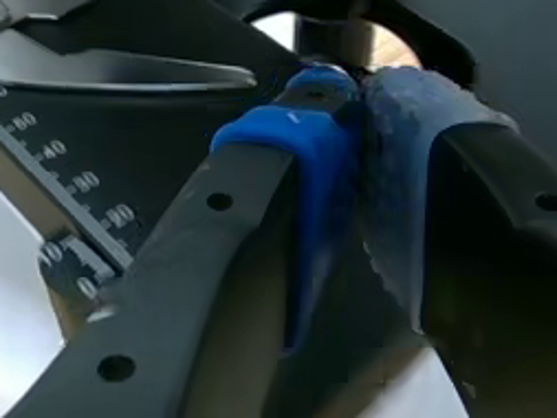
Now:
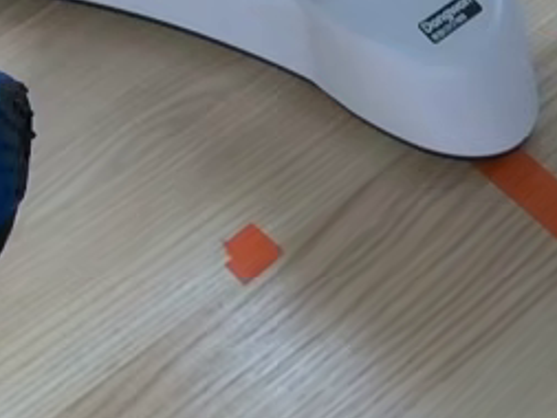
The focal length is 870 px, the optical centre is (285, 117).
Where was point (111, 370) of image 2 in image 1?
out of view
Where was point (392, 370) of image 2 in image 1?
out of view
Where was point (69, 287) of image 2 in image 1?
out of view
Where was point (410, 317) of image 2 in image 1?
out of view
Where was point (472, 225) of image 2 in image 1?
out of view
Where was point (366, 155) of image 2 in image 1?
out of view
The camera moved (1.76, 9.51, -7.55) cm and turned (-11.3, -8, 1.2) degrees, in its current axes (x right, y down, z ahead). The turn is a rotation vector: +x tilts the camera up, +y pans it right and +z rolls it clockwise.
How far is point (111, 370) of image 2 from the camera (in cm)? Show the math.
Same point in image 1: out of view, so can't triangulate
Depth ≈ 31.2 cm
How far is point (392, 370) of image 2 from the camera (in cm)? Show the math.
Same point in image 1: out of view, so can't triangulate
Depth ≈ 30.1 cm
